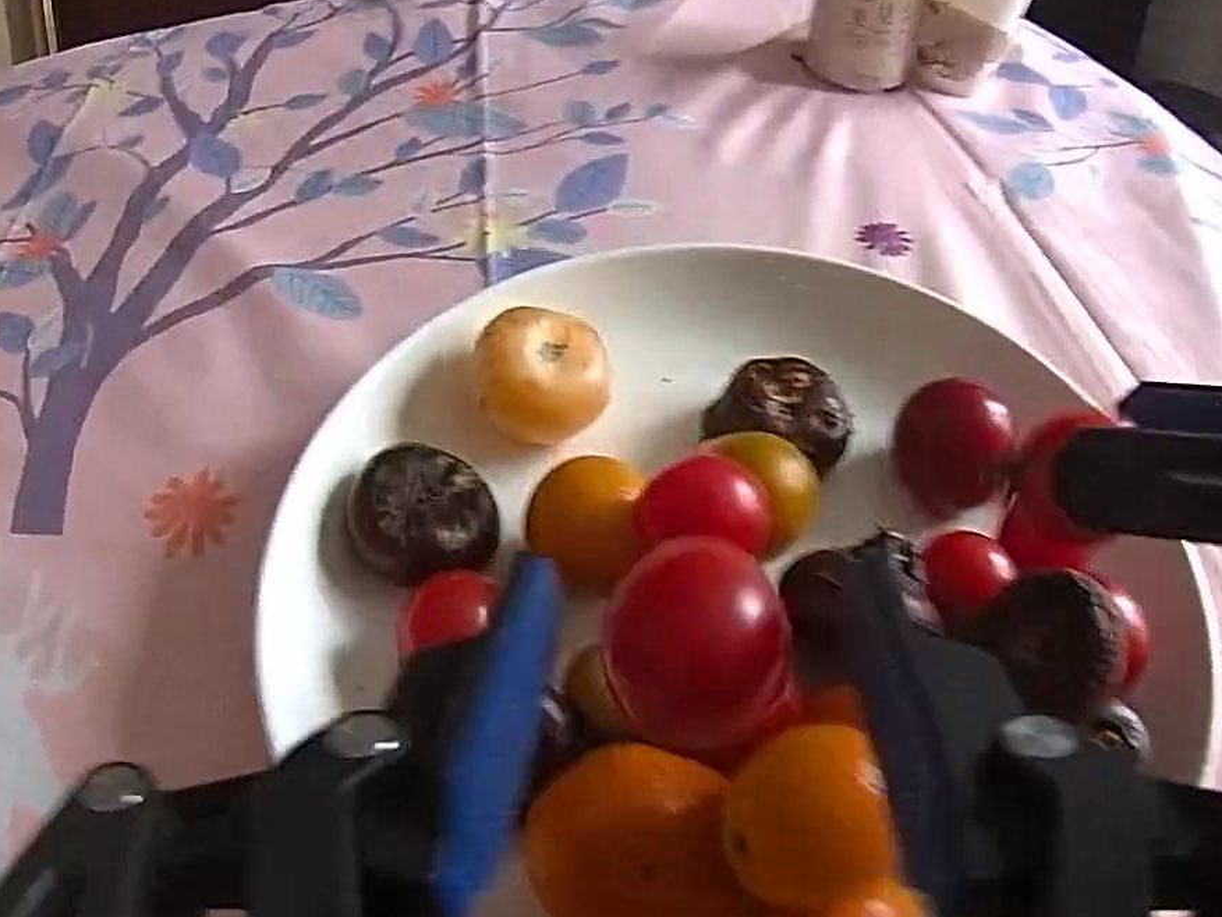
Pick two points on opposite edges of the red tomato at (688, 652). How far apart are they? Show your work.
True size ≈ 3.7 cm
Edges: (608, 687), (785, 611)
Size in the image = √((785 - 608)² + (687 - 611)²) = 193 px
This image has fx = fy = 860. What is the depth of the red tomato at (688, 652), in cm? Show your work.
Depth = focal length · true size / size in the image = 860 · 3.7 / 193 = 16.5 cm
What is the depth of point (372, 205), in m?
0.366
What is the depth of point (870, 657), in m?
0.102
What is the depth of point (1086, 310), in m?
0.357
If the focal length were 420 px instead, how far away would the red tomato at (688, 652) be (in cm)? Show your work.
Depth = focal length · true size / size in the image = 420 · 3.7 / 193 = 8.1 cm
